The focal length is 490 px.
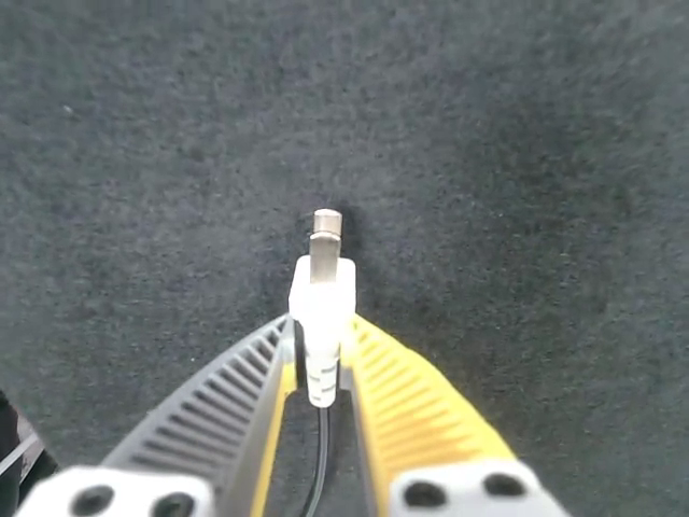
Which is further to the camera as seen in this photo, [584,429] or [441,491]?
[584,429]

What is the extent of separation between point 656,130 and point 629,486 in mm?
131

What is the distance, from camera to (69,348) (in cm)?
14.5

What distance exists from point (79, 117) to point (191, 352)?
71mm

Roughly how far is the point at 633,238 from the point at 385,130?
0.232 feet

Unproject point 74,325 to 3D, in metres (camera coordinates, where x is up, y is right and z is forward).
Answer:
(-0.021, -0.074, 0.141)

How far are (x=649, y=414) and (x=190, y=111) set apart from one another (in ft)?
0.54

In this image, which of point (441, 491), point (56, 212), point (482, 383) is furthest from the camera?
point (482, 383)

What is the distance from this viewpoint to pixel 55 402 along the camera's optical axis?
0.509 feet

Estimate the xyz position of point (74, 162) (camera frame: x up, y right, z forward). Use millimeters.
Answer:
(21, -61, 117)

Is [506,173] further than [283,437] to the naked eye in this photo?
No

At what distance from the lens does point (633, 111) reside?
0.363ft

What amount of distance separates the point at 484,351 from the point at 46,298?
0.412ft

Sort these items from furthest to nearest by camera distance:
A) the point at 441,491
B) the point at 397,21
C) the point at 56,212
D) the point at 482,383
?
1. the point at 482,383
2. the point at 56,212
3. the point at 397,21
4. the point at 441,491

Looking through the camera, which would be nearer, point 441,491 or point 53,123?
point 441,491

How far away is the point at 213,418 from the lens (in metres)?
0.09

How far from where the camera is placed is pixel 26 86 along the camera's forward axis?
4.27 inches

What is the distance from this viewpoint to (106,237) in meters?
0.13

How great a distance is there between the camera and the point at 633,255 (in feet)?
0.42

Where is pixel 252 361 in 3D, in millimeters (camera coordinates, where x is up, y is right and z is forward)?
(-23, -17, 105)

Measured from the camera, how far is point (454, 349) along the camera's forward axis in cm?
14.4

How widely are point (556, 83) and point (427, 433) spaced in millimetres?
79

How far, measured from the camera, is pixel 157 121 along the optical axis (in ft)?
0.37
